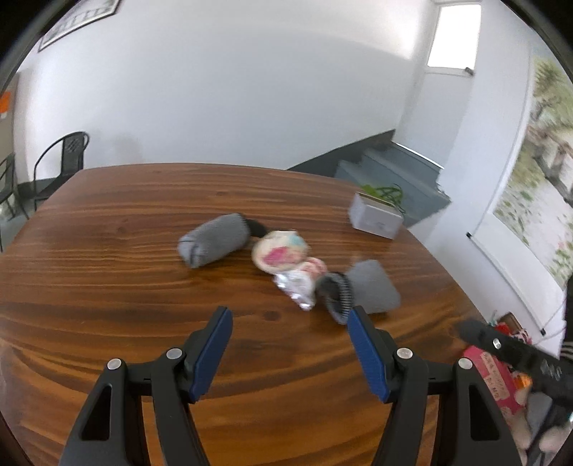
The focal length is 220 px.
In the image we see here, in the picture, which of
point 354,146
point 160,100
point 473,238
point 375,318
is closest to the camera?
point 375,318

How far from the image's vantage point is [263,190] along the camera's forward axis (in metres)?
0.49

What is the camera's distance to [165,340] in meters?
0.18

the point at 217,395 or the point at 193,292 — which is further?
the point at 193,292

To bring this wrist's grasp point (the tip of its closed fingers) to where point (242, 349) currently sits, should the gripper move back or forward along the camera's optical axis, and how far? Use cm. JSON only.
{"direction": "forward", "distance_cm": 6.9}

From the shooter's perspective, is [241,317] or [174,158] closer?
[241,317]

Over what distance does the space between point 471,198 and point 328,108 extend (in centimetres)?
127.6

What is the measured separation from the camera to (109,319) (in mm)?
171

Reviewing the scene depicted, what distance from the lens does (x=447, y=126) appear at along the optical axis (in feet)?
3.80

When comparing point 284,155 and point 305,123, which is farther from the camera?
point 284,155

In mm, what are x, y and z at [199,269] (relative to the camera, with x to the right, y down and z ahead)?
(-116, 22, 268)

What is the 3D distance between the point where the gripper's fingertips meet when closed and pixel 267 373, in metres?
0.10

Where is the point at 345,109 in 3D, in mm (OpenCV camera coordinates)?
(464, -1195, 1522)

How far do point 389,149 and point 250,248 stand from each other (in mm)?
2065

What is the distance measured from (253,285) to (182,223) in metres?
0.17

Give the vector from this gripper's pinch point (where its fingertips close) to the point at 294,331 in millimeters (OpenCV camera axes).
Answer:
(6, 51, 99)

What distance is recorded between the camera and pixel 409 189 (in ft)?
4.29

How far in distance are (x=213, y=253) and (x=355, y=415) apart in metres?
0.24

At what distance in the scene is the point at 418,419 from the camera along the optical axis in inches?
1.59

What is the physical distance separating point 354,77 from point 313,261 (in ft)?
6.06

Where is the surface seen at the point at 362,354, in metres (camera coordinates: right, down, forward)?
(0.033, 0.046, 0.088)

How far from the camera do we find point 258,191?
1.602 ft

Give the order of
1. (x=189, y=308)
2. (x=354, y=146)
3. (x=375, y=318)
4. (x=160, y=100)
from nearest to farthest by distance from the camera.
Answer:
(x=189, y=308)
(x=375, y=318)
(x=160, y=100)
(x=354, y=146)

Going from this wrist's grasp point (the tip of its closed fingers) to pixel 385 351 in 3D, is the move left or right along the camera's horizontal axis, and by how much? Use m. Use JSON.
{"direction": "right", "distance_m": 0.038}

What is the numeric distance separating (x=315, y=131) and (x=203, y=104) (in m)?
0.93

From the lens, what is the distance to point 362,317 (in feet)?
0.33

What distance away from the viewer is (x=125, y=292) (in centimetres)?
20.4
